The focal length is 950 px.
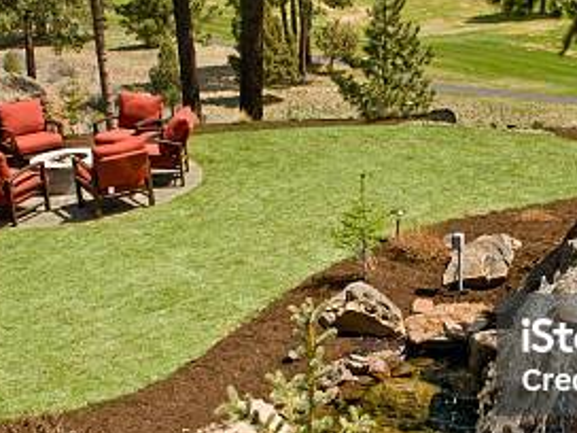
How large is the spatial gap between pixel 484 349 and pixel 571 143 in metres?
8.09

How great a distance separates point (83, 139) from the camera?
1747 cm

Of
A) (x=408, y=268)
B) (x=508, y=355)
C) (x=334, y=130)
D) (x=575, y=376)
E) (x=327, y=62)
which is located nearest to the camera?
(x=575, y=376)

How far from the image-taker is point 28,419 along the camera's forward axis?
7.60 metres

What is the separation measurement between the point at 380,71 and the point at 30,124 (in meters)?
14.3

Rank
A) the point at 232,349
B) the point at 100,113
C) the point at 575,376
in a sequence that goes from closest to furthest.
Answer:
the point at 575,376 → the point at 232,349 → the point at 100,113

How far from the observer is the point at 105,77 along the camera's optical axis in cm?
3161

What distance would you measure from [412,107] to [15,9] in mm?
16956

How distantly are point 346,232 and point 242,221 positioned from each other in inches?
86.4

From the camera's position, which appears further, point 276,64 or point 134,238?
point 276,64

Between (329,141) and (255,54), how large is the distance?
5300mm

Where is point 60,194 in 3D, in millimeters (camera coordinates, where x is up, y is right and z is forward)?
(323, -3259, 14103)

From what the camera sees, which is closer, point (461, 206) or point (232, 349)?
point (232, 349)

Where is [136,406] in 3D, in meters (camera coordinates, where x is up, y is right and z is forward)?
(-1.62, -1.28, 8.32)

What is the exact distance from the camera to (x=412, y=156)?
48.9 ft

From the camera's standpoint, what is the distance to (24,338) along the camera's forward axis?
9.63 metres

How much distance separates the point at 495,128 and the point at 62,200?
25.0 ft

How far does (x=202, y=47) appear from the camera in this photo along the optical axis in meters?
52.9

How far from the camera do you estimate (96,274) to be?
433 inches

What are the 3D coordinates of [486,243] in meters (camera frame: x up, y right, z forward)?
(-0.31, 2.28, 10.82)

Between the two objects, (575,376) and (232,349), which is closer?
(575,376)

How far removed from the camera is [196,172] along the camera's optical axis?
1452 cm

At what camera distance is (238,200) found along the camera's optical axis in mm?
13202
